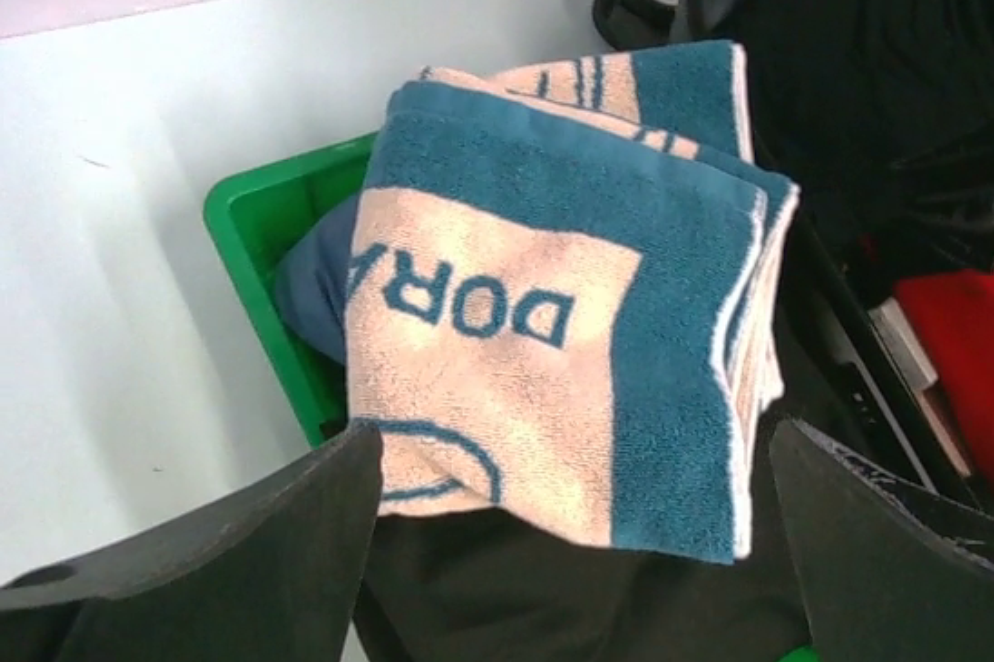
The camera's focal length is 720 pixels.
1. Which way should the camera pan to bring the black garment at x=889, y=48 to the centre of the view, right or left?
right
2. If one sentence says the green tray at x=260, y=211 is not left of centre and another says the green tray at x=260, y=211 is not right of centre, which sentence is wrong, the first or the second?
the first
